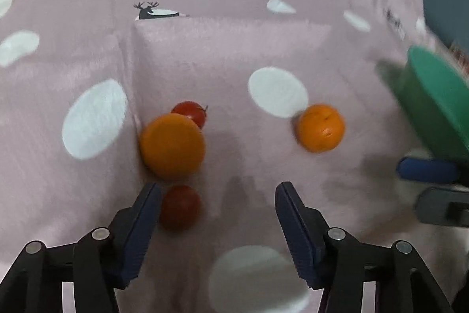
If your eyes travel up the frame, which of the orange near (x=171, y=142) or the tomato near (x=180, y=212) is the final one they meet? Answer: the orange
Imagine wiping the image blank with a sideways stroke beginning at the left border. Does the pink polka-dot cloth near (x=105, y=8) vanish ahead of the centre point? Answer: yes
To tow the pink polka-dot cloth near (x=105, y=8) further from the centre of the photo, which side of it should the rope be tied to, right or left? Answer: left
